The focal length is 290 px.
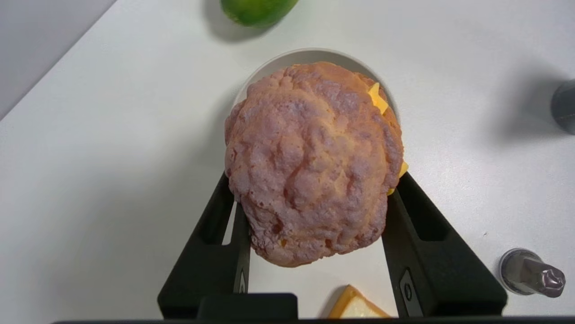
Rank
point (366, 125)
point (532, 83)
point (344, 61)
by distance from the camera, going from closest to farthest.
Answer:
point (366, 125) < point (344, 61) < point (532, 83)

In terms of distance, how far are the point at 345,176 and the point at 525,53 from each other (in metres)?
0.295

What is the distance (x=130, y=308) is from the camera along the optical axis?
0.851 ft

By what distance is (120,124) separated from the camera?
0.286 m

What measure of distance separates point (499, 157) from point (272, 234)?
26.2 centimetres

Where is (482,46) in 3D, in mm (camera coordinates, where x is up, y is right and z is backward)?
(106, 184, -267)

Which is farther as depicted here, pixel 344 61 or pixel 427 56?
pixel 427 56

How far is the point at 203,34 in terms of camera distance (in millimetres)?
292

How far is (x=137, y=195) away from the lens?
10.81 inches

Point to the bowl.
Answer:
(310, 56)

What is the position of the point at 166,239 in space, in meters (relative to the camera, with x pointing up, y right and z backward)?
(-0.073, -0.109, -0.267)

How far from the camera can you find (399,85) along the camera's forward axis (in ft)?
0.878

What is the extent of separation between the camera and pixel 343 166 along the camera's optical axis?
0.262ft

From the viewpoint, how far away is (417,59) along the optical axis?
0.269m

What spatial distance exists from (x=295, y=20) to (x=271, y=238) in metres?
0.255

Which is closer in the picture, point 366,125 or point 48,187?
point 366,125

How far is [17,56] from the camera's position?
274 mm

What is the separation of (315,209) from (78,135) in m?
0.301
